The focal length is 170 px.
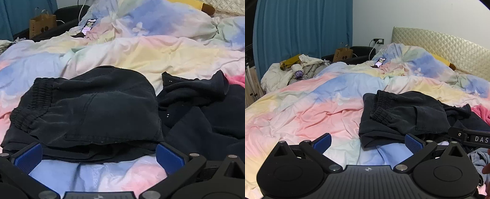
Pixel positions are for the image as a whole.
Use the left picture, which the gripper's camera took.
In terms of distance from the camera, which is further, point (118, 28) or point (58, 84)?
point (118, 28)

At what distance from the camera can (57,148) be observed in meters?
0.261

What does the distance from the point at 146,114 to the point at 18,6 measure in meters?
2.005

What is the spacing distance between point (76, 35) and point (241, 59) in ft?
2.928

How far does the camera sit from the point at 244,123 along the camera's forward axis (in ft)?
0.868

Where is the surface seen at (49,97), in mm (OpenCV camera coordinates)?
(-155, -4, 354)

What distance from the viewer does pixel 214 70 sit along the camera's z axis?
43.5 centimetres

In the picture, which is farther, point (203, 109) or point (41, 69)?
point (41, 69)

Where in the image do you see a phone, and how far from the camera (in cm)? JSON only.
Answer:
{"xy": [89, 25], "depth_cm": 105.6}

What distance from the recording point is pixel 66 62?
1.699 ft

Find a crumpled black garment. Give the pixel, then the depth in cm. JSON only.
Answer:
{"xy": [216, 119], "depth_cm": 30.1}

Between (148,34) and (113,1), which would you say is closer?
(148,34)

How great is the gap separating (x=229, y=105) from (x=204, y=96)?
5.8 cm

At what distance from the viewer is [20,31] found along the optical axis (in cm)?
164.3

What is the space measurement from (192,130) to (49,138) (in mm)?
238

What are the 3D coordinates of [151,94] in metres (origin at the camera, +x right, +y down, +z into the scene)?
(0.051, -0.009, 0.308)

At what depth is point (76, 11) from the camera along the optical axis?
1552 mm

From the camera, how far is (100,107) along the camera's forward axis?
0.866ft

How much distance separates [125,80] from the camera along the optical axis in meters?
0.346
